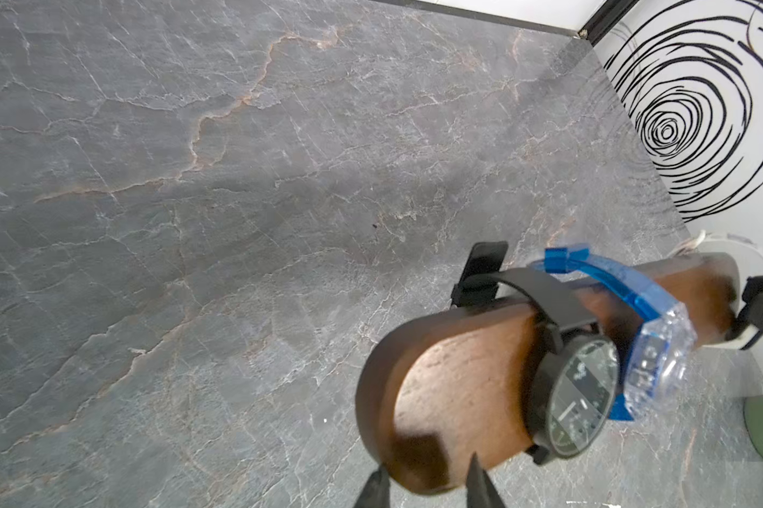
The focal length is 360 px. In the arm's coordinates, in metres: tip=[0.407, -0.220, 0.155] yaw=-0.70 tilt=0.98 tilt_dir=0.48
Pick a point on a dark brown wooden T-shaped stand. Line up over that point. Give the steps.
Dark brown wooden T-shaped stand: pixel (449, 369)
Going straight down, the gripper lands at: (425, 484)
Error right in the picture: about 0.001 m
Error up in the picture: about 0.027 m
Picture right, in the arm's axes = (cos(yaw), sin(yaw)) = (cos(-0.70), sin(-0.70)) = (0.765, -0.644)
Picture up, in the arm's axes = (-sin(yaw), cos(yaw)) = (0.644, 0.765)
Move = error right * picture right + error up * picture up = 0.001 * (0.765, -0.644) + 0.027 * (0.644, 0.765) = (0.018, 0.020) m
New position = tip + move = (0.407, -0.220) + (0.018, 0.020) = (0.425, -0.200) m
Distance to move = sqrt(0.018^2 + 0.020^2) = 0.027 m
Lined up before the move (within 0.02 m)? 0.027 >= 0.02, so no
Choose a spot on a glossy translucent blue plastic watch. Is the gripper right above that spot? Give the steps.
Glossy translucent blue plastic watch: pixel (654, 365)
Going straight down, the gripper lands at: (425, 484)
Error right in the picture: about 0.084 m
Error up in the picture: about 0.034 m
Picture right, in the arm's axes = (cos(yaw), sin(yaw)) = (cos(-0.70), sin(-0.70)) = (0.765, -0.644)
Picture up, in the arm's axes = (-sin(yaw), cos(yaw)) = (0.644, 0.765)
Move = error right * picture right + error up * picture up = 0.084 * (0.765, -0.644) + 0.034 * (0.644, 0.765) = (0.086, -0.028) m
New position = tip + move = (0.407, -0.220) + (0.086, -0.028) = (0.493, -0.248) m
Distance to move = sqrt(0.086^2 + (-0.028)^2) = 0.090 m
Lined up (within 0.02 m)? 0.090 >= 0.02, so no
